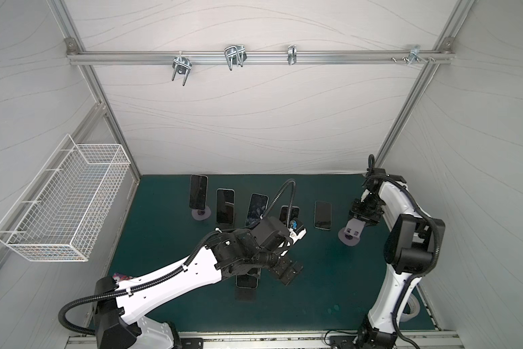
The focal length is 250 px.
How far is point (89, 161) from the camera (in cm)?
81.8
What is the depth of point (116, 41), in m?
0.807
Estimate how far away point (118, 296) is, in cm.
40.9
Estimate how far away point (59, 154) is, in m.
0.742
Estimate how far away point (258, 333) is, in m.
0.796
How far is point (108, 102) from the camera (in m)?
0.964
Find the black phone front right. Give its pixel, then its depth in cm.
(323, 220), 106.5 cm
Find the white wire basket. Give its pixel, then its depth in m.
(59, 219), 0.687 m
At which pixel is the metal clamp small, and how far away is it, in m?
(292, 55), 0.806 m
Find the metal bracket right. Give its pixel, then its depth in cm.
(415, 54), 78.5 cm
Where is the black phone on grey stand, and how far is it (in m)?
(259, 200), 0.974 m
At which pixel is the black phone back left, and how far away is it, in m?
(197, 201), 1.023 m
